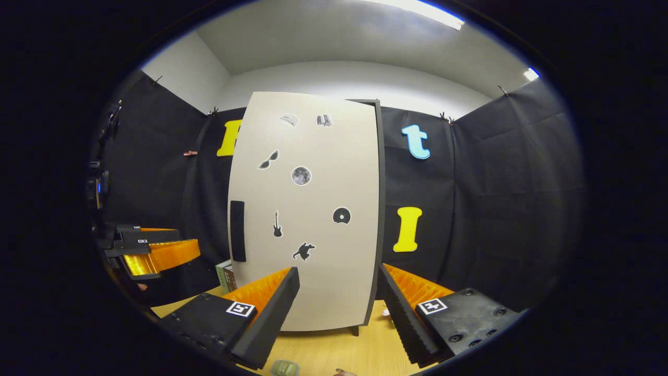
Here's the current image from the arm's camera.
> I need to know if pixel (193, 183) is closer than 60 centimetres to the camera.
Nope.
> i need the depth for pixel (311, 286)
Roughly 33.6 centimetres.
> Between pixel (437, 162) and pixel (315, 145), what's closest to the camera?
Pixel (315, 145).
